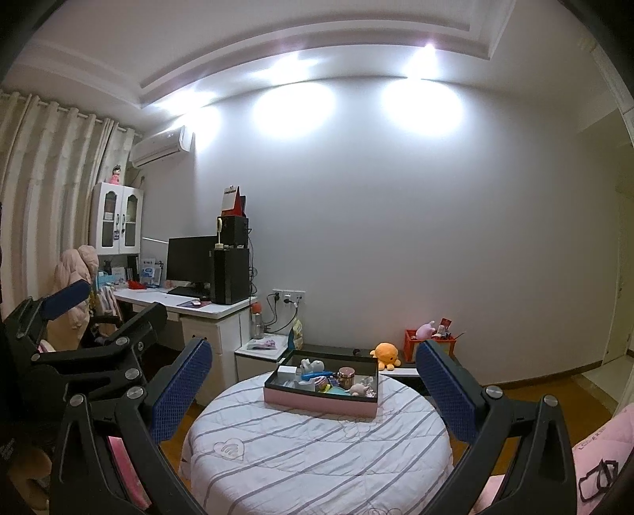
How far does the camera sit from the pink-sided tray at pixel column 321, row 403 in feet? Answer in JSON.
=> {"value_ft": 1.7}
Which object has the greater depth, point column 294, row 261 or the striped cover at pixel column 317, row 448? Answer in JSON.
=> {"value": "point column 294, row 261"}
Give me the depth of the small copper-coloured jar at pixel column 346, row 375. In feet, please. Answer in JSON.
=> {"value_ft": 2.0}
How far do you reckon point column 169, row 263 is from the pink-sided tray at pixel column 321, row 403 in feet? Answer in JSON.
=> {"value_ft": 5.9}
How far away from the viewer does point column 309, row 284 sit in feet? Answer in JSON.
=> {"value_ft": 5.6}
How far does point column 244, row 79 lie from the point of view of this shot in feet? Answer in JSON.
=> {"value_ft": 5.0}
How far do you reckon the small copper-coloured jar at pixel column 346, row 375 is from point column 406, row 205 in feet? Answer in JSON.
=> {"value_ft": 4.2}
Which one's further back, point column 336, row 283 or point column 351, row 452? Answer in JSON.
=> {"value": "point column 336, row 283"}
